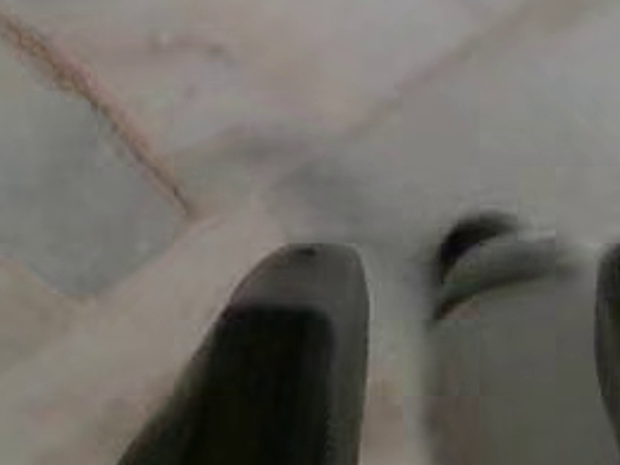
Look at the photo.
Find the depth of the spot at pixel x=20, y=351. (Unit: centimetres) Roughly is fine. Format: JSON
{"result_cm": 69}
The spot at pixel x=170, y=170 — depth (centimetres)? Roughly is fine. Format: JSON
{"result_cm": 67}
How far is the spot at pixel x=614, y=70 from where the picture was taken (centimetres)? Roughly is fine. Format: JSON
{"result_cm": 63}
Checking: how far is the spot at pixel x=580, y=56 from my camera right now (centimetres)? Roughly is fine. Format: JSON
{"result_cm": 64}
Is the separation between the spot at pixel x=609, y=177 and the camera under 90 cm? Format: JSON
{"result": true}
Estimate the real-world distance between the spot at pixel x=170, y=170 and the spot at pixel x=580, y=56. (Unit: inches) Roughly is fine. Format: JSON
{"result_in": 11}
